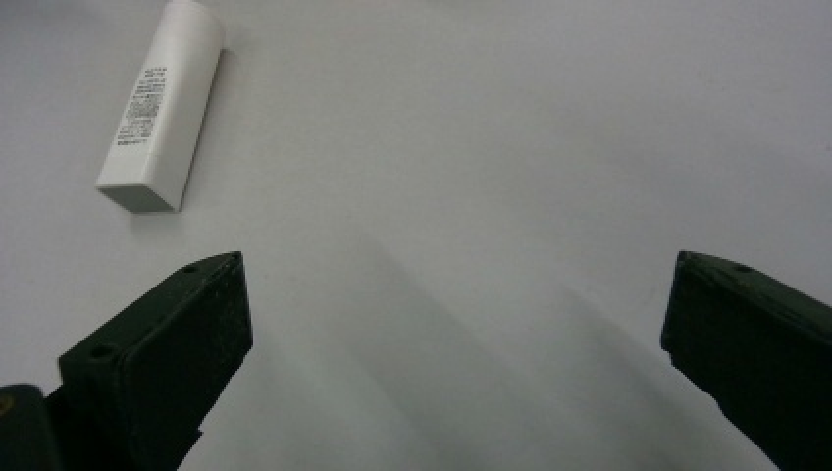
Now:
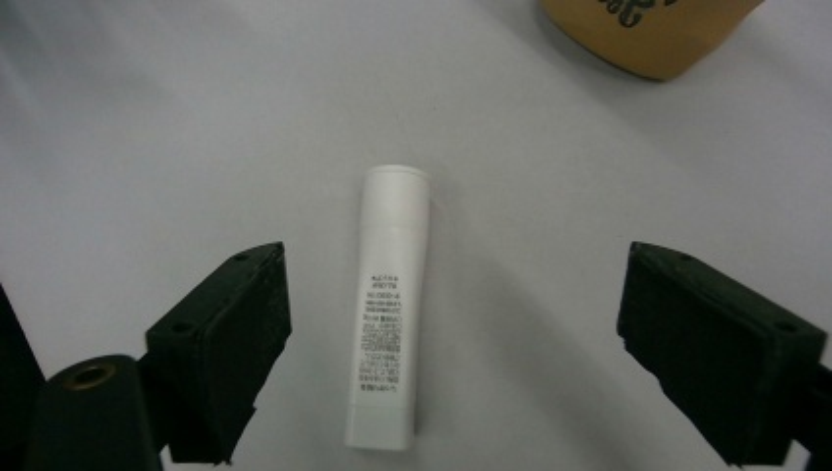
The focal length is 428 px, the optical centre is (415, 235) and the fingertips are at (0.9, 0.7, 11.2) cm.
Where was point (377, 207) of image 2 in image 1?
[164, 27]
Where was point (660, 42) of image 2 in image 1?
out of view
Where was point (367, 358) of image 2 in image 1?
[128, 123]
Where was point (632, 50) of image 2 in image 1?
out of view
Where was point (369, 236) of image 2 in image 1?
[152, 48]
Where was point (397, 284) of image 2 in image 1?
[165, 73]
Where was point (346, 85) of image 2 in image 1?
out of view
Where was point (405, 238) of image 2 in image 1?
[180, 44]
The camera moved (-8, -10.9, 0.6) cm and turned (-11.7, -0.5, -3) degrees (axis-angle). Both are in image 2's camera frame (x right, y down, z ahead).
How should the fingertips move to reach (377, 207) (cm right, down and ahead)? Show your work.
Match in image 1: (164, 27)
Lens distortion: small
Without the rotation = (164, 27) rotated by (11.7, 0.5, 3) degrees = (150, -109)
Shift in y = -109 - 207 = -316 px
Pixels from centre = -109 - 235 = -344 px
Depth = (focal length · move down - pixels from centre · move ahead) / shift = (428 · (-10.9) - (-344) · 0.6) / (-316) = (-4665.2 - (-206.4)) / (-316) = -4458.8 / (-316) = 14.1 cm
Right of the camera = (x - centre x) · depth / focal length = (377 - 415) · 14.1 / 428 = -1.3 cm
Down from the camera = (y - centre y) · depth / focal length = (207 - 235) · 14.1 / 428 = -0.9 cm
Offset = (right, down, depth) - fingertips = (-1.3, -0.9, 14.1) - (0.9, 0.7, 11.2) = (-2.2, -1.6, 2.9) cm
Between the fingers? no
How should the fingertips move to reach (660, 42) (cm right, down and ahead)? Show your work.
Match in image 1: out of view, so can't triangulate
Depth ≈ 14.7 cm
Right of the camera = (x - centre x) · depth / focal length = (660 - 415) · 14.7 / 428 = 8.4 cm
Down from the camera = (y - centre y) · depth / focal length = (42 - 235) · 14.7 / 428 = -6.6 cm
Offset = (right, down, depth) - fingertips = (8.4, -6.6, 14.7) - (0.9, 0.7, 11.2) = (7.5, -7.3, 3.5) cm
Between the fingers? no
